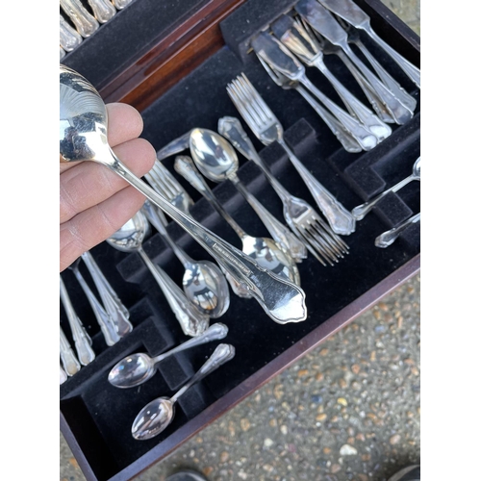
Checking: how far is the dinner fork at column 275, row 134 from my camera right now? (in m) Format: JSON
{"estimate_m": 0.719}
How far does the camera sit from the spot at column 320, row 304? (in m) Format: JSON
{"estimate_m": 0.705}
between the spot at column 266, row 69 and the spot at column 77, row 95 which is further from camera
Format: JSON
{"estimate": "spot at column 266, row 69"}
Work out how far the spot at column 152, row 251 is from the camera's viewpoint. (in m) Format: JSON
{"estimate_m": 0.702}
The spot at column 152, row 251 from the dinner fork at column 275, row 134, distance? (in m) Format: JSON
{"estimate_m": 0.163}
